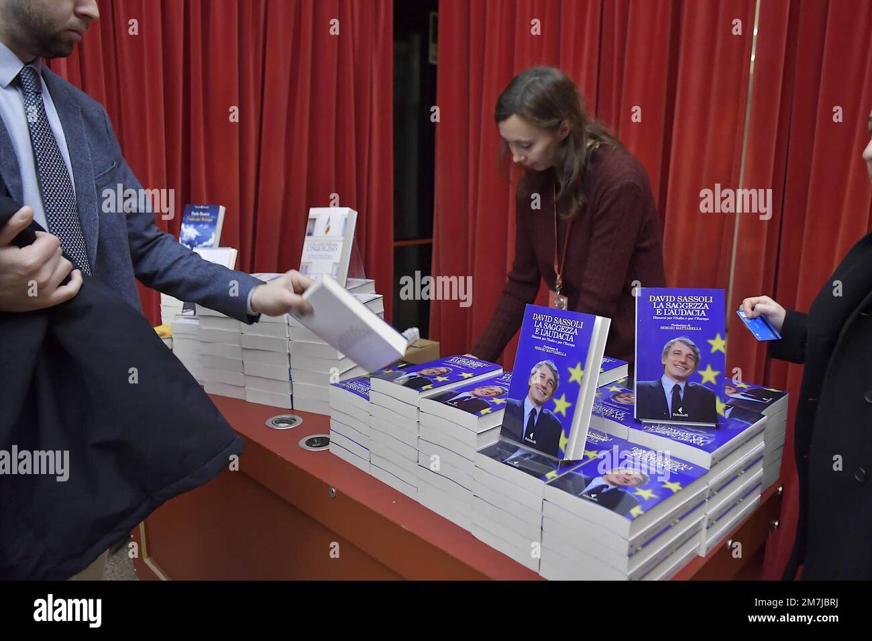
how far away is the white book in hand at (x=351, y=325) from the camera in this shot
1.42 m
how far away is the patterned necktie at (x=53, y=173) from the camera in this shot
1.42 m
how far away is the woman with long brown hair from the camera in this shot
2.04 m
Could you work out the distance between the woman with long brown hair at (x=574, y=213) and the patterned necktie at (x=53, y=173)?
1.16 m
